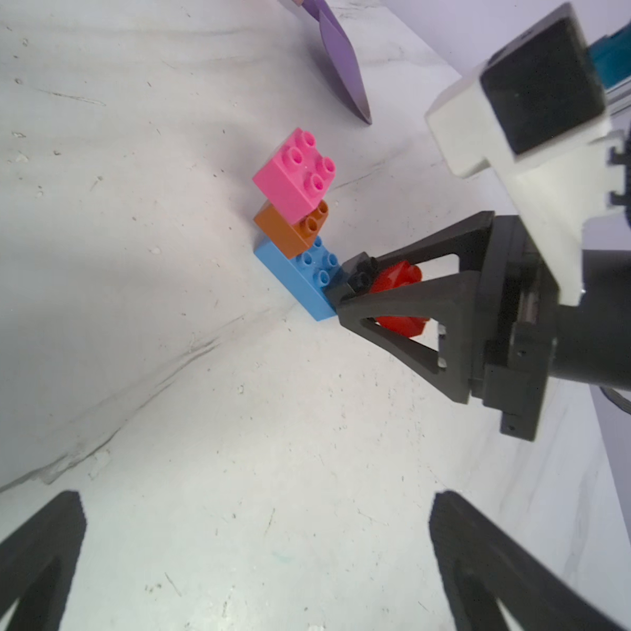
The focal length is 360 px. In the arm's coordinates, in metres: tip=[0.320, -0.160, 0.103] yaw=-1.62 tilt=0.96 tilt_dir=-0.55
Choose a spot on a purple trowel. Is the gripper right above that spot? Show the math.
Purple trowel: at (345, 71)
Going straight down, the gripper lands at: (156, 483)
Offset right in the picture ≈ 0.117 m
Offset up in the picture ≈ 0.286 m
Picture right, in the arm's axes = (cos(yaw), sin(yaw)) = (cos(-1.62), sin(-1.62)) = (-0.049, -0.999)
Picture up, in the arm's axes = (-sin(yaw), cos(yaw)) = (0.999, -0.049)
Move = offset right × picture right + offset up × picture up = 0.117 × (-0.049, -0.999) + 0.286 × (0.999, -0.049) = (0.280, -0.131) m
Target = tip + move = (0.320, -0.160) + (0.280, -0.131) = (0.600, -0.291) m
Length of the move = √(0.280² + (-0.131)²) = 0.309 m
Lined up (within 0.02 m)? 0.309 ≥ 0.02, so no
